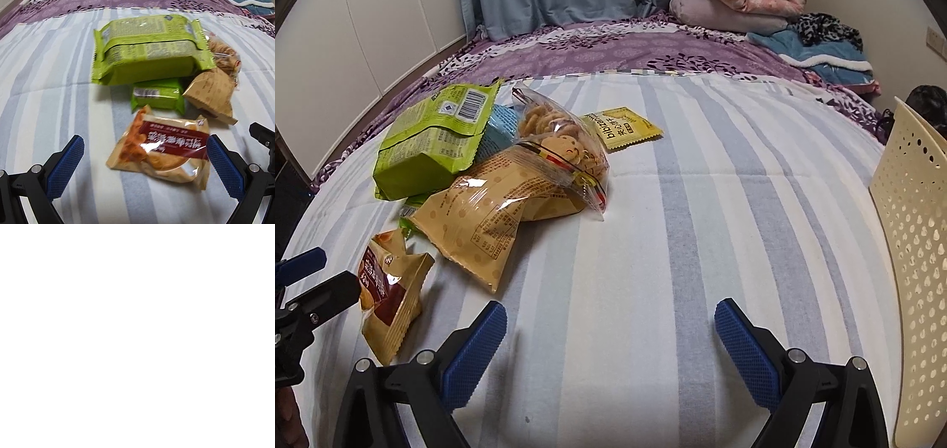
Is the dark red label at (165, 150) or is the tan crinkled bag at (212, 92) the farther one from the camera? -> The tan crinkled bag.
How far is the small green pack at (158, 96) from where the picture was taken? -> 0.176 metres.
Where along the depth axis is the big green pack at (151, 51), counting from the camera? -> 0.150 metres.
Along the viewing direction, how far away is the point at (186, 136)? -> 0.134 metres.
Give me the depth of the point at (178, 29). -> 0.152 metres.
